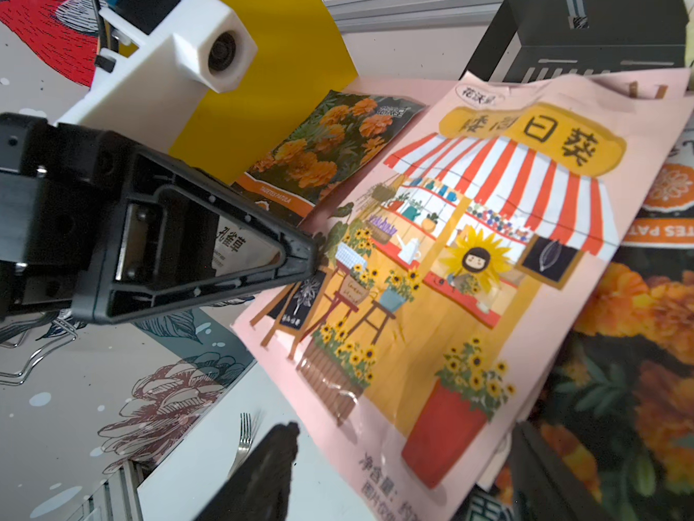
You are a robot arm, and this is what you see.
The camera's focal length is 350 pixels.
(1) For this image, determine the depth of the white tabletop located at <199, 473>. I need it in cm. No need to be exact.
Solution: 65
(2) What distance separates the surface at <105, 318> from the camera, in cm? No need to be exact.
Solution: 15
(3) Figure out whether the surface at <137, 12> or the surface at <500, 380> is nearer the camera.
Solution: surface at <500, 380>
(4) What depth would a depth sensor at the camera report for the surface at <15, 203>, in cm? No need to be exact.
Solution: 13
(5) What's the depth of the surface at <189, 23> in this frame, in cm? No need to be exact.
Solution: 16
